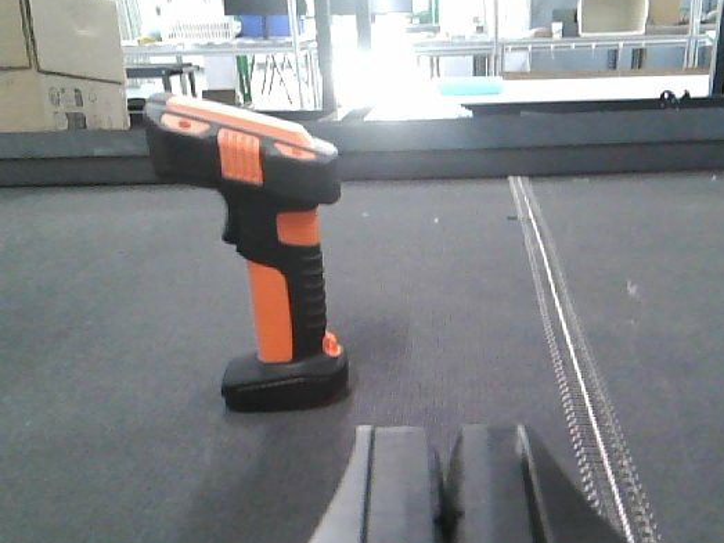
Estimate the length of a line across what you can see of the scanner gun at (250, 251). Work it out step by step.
Physical size ≈ 17.8 cm
Edge pixels: (238, 109), (264, 411)
Apparent size = √((264 - 238)² + (411 - 109)²) = 303 px
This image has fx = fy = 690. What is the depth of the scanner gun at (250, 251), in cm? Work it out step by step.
Distance = focal length × physical size / apparent size = 690 × 17.8 / 303 = 40.5 cm
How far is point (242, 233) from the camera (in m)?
0.393
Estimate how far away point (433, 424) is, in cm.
40.6
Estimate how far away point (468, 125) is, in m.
0.964
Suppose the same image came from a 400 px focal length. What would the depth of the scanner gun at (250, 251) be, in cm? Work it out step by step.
Distance = focal length × physical size / apparent size = 400 × 17.8 / 303 = 23.5 cm
